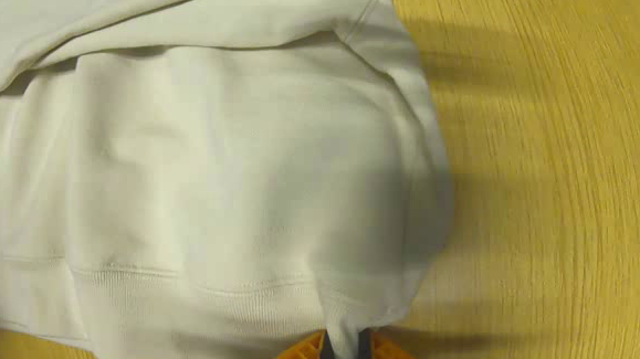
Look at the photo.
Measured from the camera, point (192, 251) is 0.14 m away.
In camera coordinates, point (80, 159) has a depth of 0.14 m.
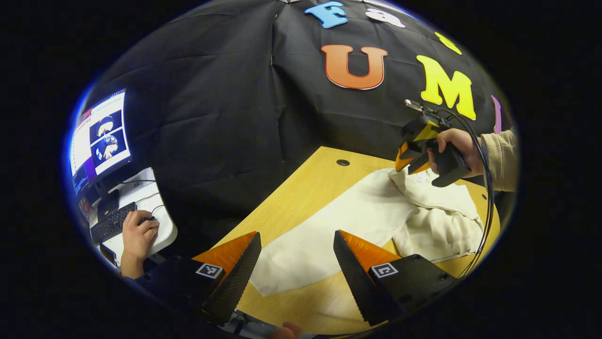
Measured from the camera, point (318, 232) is 0.27 m away.
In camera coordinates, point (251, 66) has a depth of 0.51 m.
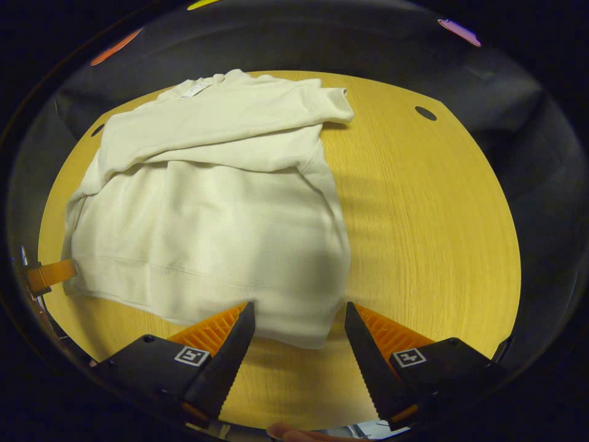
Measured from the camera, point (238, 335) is 0.10 m away.
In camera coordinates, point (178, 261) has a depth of 0.15 m.
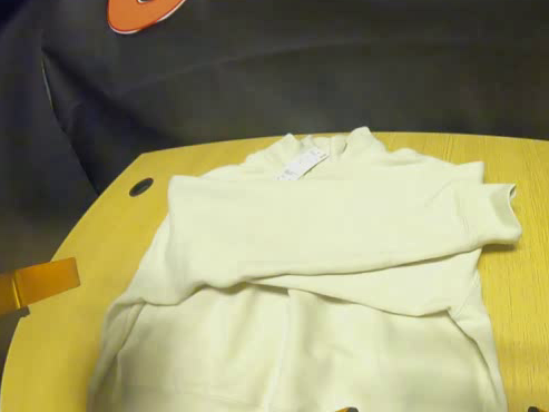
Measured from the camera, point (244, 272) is 0.34 m away.
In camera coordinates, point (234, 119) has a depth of 0.70 m.
